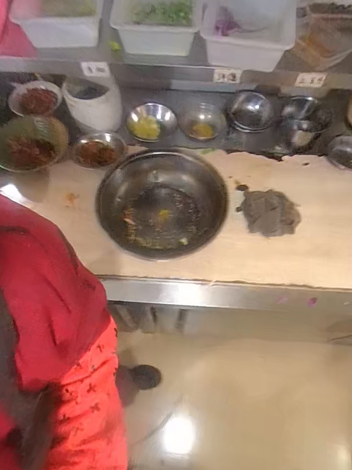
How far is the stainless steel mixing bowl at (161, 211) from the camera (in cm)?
81.7
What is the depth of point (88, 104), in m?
0.888
